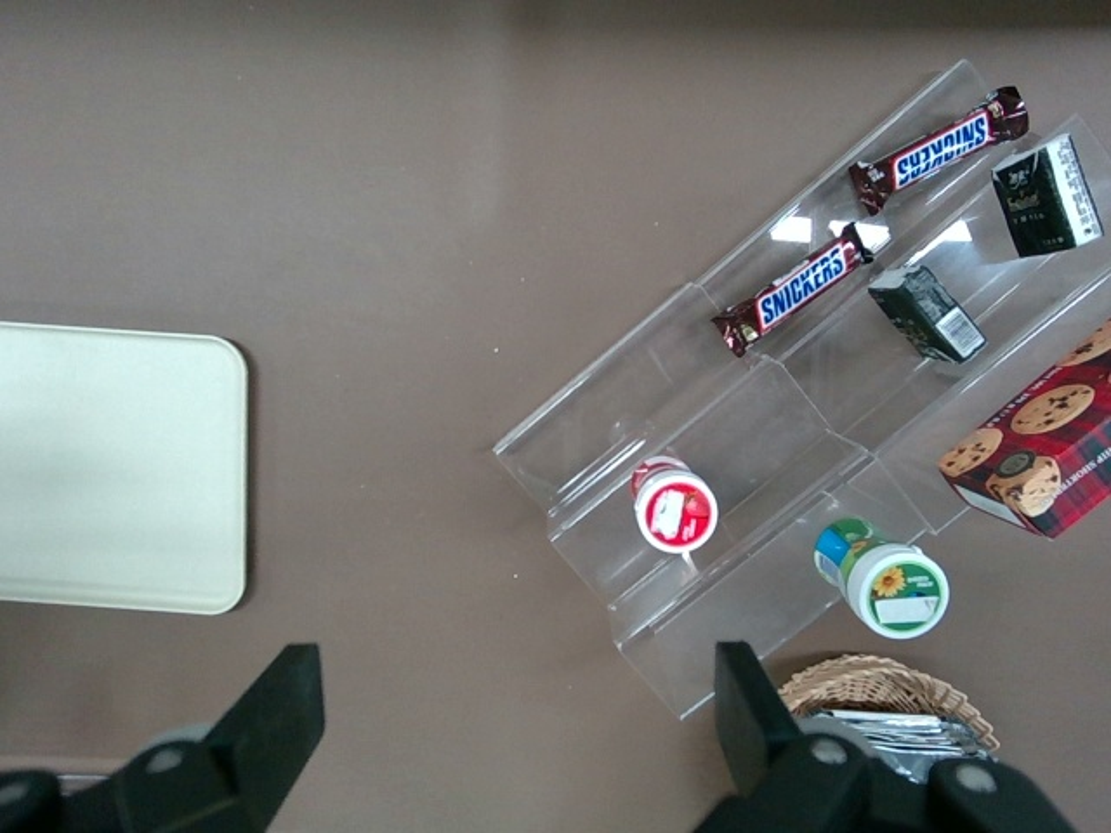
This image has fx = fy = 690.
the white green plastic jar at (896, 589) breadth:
4.8 centimetres
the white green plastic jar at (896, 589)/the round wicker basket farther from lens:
The round wicker basket
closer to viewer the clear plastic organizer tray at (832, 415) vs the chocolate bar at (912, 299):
The chocolate bar
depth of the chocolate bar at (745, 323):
52.6 centimetres
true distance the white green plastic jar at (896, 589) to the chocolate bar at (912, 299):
21.4 centimetres
